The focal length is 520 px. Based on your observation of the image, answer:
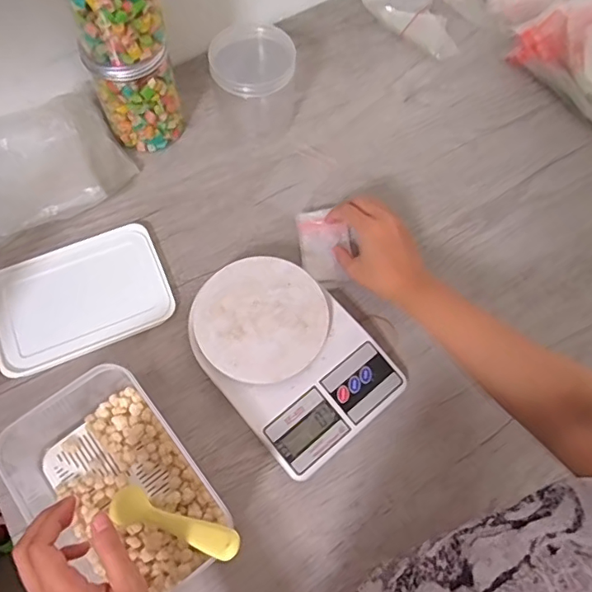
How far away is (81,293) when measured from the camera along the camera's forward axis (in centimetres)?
56.4

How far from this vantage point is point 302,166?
644 millimetres

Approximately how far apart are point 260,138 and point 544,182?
0.350 m

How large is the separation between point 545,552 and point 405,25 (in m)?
0.675

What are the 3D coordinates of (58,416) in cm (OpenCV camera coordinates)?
(-23.2, 11.8, 49.4)

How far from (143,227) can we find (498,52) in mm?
526

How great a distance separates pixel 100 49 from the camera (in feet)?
1.696

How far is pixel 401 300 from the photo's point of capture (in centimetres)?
49.4

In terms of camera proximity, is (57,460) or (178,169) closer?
(57,460)

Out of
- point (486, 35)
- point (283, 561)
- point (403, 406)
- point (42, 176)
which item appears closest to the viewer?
point (283, 561)

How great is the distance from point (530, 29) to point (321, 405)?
57.1 cm

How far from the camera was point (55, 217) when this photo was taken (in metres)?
0.563

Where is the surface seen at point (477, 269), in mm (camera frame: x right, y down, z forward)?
(202, -29, 584)

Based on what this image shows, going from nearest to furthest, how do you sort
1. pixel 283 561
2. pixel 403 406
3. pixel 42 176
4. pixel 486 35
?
pixel 283 561 < pixel 403 406 < pixel 42 176 < pixel 486 35

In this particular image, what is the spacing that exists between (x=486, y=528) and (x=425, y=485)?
0.156 meters

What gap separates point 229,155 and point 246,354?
0.933ft

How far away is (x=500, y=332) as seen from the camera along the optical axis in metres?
0.435

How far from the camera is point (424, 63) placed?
71.5 cm

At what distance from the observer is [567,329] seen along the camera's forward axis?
0.564m

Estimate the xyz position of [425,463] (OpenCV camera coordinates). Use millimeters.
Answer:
(126, 163, 502)

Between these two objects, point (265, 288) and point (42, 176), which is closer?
point (265, 288)

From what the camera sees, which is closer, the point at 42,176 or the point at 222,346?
the point at 222,346

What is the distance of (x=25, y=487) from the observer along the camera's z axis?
0.451 meters
